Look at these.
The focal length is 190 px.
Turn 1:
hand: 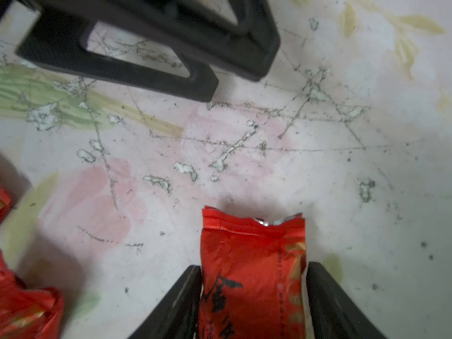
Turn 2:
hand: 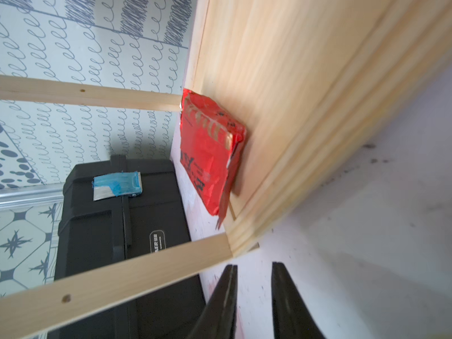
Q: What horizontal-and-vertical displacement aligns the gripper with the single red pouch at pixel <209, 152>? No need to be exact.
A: 3 cm left; 4 cm up
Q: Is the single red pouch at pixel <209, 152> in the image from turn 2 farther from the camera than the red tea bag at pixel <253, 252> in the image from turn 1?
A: Yep
